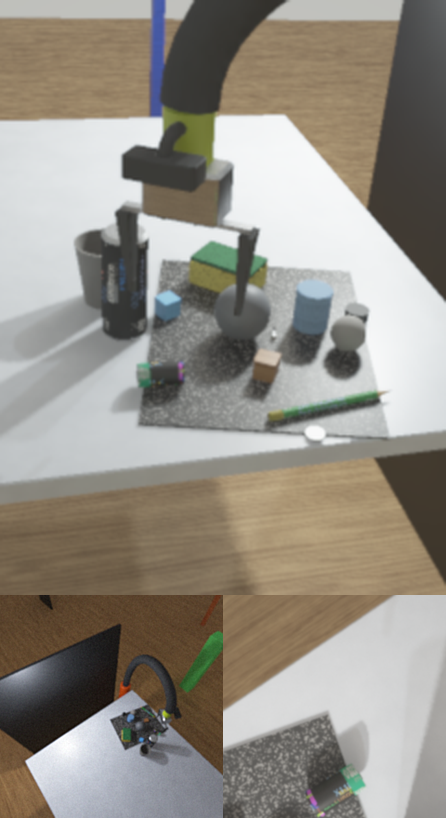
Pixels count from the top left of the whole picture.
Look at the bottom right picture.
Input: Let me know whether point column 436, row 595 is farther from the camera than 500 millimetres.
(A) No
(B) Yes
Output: A
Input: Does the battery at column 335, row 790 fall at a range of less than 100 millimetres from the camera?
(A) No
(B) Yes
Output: A
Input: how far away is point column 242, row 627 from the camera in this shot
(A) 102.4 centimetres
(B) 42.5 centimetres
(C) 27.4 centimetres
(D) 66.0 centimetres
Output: A
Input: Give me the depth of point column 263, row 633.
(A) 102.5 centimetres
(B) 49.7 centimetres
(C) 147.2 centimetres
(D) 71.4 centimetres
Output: A
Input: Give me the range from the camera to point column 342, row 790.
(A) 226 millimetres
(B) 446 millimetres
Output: A
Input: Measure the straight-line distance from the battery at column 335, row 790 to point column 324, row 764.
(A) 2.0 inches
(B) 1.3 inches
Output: B
